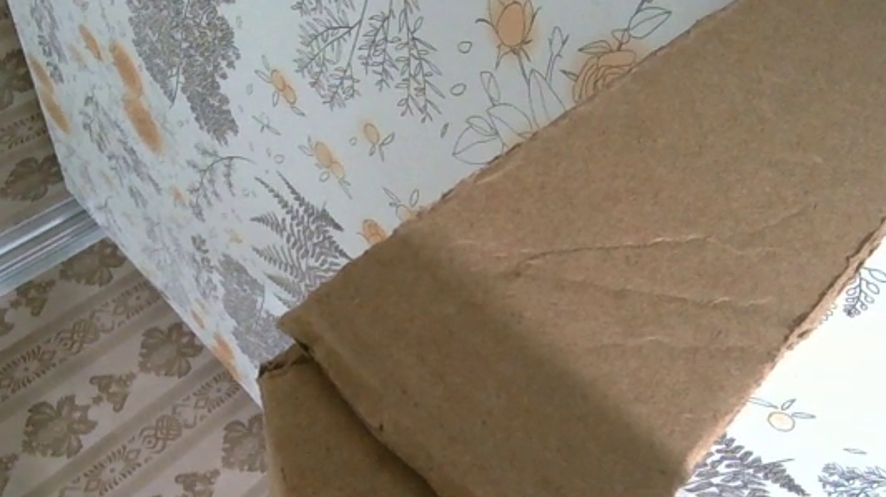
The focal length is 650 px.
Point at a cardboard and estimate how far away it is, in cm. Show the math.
Location: (552, 338)
Edges: (478, 175), (706, 448)
Span in pixels = sqrt((706 - 478)^2 + (448 - 175)^2) = 356 px
True span: about 4.6 cm
Depth = focal length * true span / span in pixels = 650 * 4.6 / 356 = 8.4 cm
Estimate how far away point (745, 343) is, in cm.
8.2
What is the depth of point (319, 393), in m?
0.08
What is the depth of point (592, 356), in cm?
8.0
